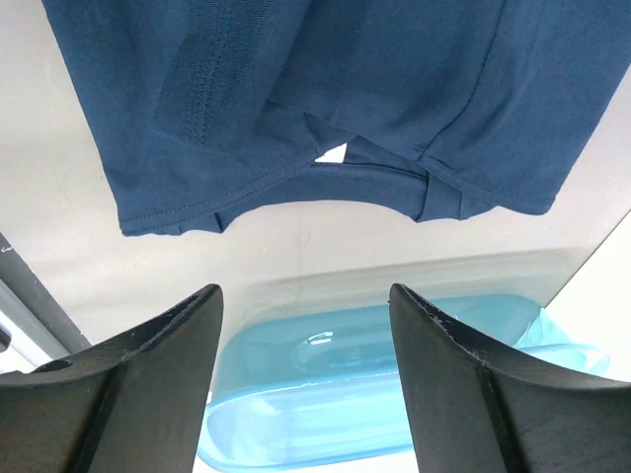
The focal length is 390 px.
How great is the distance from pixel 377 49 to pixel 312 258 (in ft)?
0.507

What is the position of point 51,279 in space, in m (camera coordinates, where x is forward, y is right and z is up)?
(0.264, -0.182, -0.030)

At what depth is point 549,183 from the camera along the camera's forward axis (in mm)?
220

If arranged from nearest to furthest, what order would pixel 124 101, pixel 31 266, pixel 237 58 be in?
1. pixel 237 58
2. pixel 124 101
3. pixel 31 266

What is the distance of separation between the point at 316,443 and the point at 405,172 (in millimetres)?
362

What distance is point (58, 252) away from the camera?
0.808 feet

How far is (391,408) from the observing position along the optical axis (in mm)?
477

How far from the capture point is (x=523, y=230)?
303mm

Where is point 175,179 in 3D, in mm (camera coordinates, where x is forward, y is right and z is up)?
(197, -72, 29)

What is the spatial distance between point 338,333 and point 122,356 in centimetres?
30.6

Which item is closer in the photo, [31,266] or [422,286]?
[31,266]

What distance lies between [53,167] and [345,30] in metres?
0.164

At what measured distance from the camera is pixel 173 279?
0.283m

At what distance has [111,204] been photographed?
0.226 metres

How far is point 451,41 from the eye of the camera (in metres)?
0.180

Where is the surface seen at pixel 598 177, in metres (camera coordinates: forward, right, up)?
(0.271, 0.200, 0.042)

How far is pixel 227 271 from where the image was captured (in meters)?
0.285

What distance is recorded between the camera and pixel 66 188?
0.213 meters

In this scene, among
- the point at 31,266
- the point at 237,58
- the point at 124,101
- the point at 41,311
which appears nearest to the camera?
the point at 237,58

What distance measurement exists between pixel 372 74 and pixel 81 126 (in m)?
0.145

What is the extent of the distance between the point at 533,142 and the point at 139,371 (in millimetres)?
214

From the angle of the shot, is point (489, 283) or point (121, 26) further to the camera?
point (489, 283)

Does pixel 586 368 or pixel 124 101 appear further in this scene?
pixel 586 368
